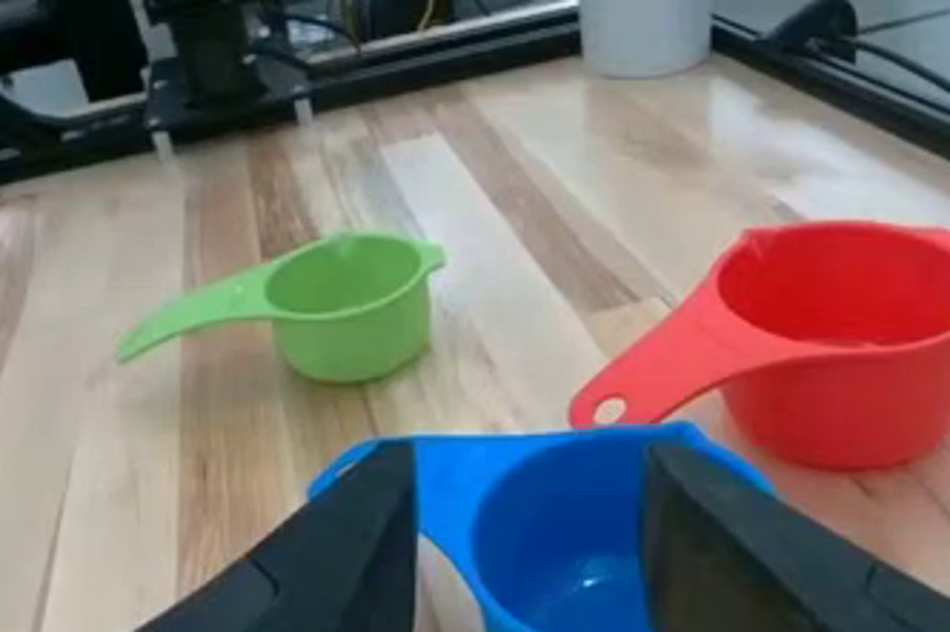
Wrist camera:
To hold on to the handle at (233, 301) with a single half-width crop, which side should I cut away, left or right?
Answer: Right
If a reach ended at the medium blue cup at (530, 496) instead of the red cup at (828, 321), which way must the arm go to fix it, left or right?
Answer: Right
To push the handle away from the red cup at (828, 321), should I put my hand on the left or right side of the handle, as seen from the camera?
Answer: Right
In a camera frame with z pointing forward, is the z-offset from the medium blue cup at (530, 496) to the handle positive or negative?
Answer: Positive
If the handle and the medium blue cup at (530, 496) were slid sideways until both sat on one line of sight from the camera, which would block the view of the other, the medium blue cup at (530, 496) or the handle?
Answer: The medium blue cup
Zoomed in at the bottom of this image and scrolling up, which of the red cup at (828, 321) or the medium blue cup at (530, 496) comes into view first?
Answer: The medium blue cup
